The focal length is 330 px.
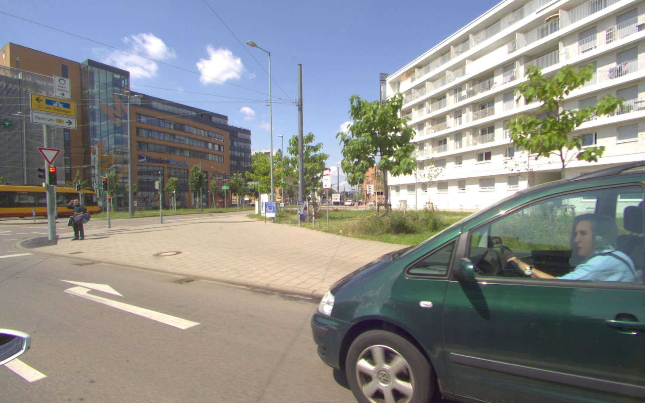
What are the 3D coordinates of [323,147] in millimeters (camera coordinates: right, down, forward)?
(-1, -4049, 23089)

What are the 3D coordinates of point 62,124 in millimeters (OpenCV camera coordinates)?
(-11924, -3667, 15095)

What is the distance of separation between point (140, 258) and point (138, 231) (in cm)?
882

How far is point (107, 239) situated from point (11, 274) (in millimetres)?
6455

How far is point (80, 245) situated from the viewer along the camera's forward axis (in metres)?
12.3

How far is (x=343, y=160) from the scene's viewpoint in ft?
49.7

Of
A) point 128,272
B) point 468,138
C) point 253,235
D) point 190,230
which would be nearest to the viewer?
point 128,272

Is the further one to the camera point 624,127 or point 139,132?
point 139,132

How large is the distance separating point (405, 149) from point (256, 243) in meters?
6.98

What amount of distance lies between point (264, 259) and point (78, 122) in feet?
43.9

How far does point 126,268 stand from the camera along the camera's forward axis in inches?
327

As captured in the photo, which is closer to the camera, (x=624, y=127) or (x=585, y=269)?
(x=585, y=269)

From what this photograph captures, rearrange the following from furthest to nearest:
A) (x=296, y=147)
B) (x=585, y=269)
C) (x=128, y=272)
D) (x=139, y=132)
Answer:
1. (x=139, y=132)
2. (x=296, y=147)
3. (x=128, y=272)
4. (x=585, y=269)

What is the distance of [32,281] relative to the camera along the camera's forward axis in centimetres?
681

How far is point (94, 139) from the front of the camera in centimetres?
6717

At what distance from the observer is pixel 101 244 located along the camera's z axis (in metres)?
12.3

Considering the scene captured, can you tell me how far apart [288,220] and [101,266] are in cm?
1383

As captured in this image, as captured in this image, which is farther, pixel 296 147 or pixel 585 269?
pixel 296 147

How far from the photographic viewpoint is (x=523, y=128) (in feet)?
32.9

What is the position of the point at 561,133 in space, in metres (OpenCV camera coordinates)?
(7.11, -2.12, 9.82)

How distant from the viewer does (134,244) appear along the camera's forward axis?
11969mm

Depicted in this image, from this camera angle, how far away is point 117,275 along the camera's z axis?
7.42 metres

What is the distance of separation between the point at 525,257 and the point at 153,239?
13.3 m
